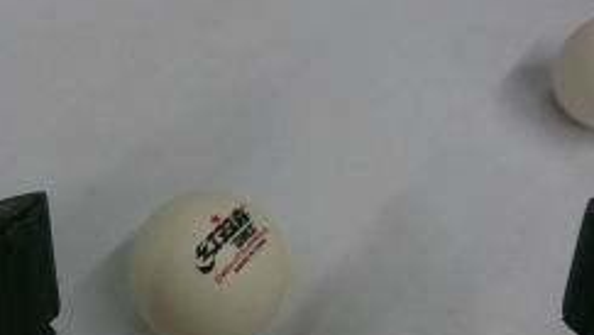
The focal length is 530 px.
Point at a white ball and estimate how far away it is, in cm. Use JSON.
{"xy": [209, 250], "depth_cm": 11.7}
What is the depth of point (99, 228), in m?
0.16
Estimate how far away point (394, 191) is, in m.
0.17
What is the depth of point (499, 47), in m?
0.21
